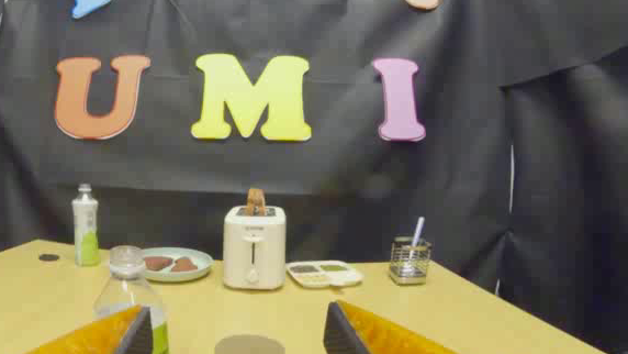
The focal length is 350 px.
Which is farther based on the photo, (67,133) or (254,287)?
(67,133)

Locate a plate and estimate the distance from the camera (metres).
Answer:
(176, 264), 0.730 metres

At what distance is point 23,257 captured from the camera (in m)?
0.612

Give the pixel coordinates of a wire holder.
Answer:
(410,261)

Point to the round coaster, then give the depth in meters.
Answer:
(249, 351), 0.411 meters

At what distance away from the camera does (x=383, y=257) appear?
3.485 feet

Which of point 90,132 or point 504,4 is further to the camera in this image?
point 504,4

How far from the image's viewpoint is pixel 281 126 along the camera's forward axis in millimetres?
1007

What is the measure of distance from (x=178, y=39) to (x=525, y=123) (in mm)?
1191

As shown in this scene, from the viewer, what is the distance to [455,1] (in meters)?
1.135

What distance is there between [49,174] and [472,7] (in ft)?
5.423

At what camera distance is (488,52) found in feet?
3.791

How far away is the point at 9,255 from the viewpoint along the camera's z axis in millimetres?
600

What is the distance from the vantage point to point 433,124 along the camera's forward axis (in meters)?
1.118

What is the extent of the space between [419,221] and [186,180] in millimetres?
627

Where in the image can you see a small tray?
(325, 274)

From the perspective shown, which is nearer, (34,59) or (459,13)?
(34,59)

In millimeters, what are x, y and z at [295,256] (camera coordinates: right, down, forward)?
(-46, 262, 998)

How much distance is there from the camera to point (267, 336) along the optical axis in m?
0.460

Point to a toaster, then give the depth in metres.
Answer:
(255, 246), 0.666 metres

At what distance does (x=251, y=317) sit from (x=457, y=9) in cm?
134.5

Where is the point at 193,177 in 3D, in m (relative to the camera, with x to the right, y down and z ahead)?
(-0.329, 0.002, 0.935)
